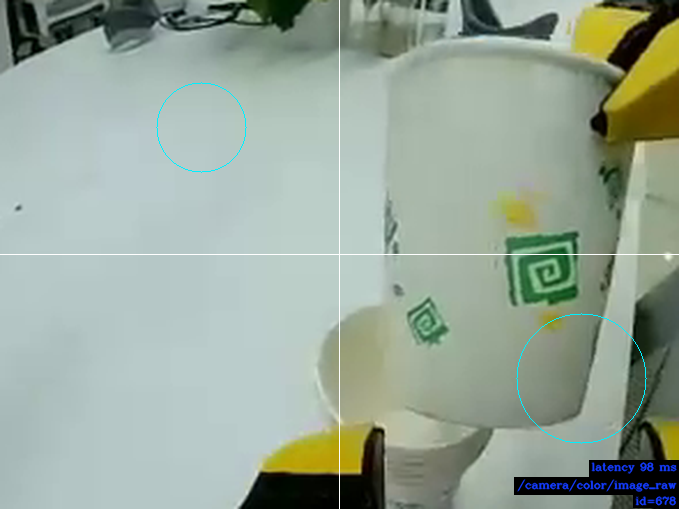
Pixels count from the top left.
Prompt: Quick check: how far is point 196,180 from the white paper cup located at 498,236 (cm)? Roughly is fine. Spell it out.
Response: Forty-four centimetres

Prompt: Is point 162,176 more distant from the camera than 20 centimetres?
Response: Yes

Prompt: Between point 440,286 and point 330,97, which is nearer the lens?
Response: Point 440,286

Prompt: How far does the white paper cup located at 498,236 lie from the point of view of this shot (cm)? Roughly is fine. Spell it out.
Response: Ten centimetres

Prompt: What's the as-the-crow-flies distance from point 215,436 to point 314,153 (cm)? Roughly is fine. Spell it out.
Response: Thirty-three centimetres

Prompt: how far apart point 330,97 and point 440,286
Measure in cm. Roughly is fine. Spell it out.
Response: Fifty-eight centimetres

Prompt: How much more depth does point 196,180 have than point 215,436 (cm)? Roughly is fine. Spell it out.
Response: Twenty-one centimetres

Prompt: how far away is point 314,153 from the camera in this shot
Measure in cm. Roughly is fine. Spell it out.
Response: Fifty-three centimetres

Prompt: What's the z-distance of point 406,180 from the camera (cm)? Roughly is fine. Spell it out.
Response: Eleven centimetres

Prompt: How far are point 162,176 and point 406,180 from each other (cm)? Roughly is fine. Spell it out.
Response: Forty-five centimetres

